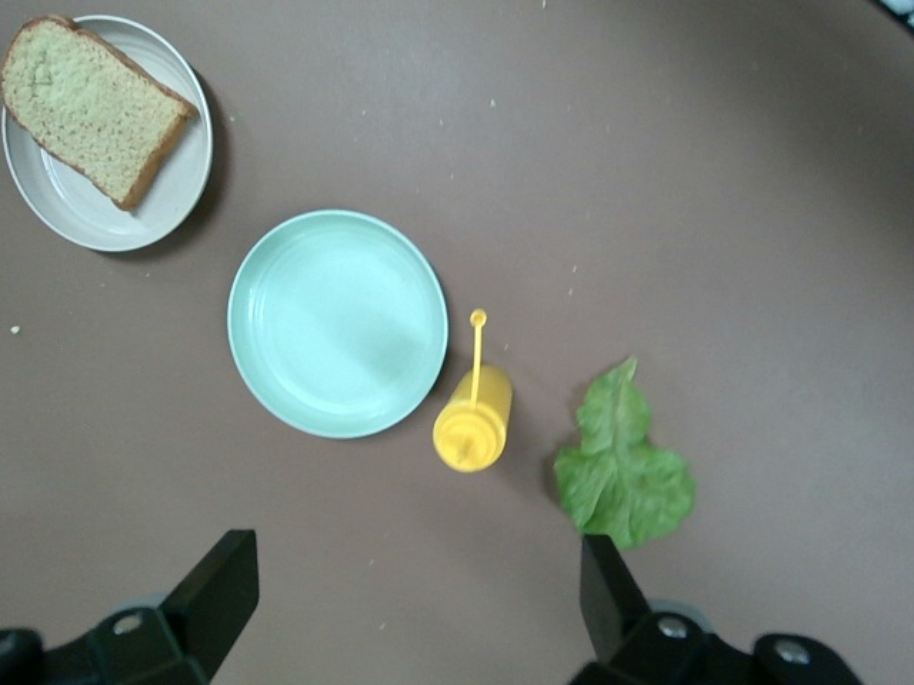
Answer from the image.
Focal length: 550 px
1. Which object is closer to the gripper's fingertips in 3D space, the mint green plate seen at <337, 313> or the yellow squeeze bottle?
the yellow squeeze bottle
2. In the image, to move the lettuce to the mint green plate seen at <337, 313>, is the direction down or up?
up
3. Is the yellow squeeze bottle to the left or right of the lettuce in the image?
left
